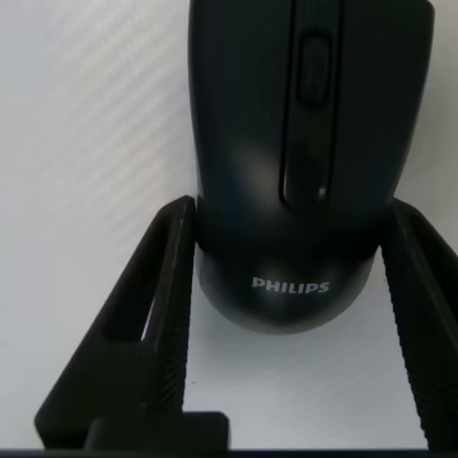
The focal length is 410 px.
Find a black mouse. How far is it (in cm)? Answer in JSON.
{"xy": [309, 65], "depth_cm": 9.0}
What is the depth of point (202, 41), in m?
0.093
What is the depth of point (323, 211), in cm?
10.0
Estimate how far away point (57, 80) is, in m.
0.120
